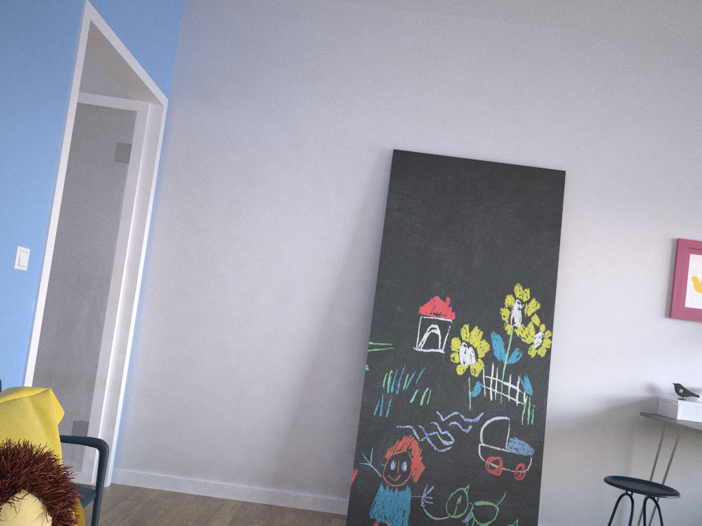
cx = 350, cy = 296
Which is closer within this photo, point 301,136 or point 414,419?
point 414,419

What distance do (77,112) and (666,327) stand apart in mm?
3408

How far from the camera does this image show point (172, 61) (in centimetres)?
339

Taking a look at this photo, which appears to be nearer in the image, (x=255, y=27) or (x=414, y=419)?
(x=414, y=419)

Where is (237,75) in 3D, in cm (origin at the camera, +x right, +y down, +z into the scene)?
(-64, -125, 342)

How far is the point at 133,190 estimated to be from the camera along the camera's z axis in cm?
327

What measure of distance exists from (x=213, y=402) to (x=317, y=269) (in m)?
0.92

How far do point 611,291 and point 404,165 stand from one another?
1.33 m

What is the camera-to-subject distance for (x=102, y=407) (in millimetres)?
3201

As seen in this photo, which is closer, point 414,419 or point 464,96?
point 414,419

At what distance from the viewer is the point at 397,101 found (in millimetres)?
3408

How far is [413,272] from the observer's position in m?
3.25

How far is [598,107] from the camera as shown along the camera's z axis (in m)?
3.40

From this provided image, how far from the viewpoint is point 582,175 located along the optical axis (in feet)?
11.1

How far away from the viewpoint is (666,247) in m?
3.35

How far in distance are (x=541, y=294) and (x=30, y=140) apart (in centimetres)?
247

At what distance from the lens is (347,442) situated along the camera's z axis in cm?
330

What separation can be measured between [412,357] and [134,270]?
1.56 m

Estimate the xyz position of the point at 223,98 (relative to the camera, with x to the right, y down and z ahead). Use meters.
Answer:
(-0.72, -1.11, 3.42)

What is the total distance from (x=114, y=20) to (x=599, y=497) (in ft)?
11.0

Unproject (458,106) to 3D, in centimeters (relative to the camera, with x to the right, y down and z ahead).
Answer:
(61, -107, 340)
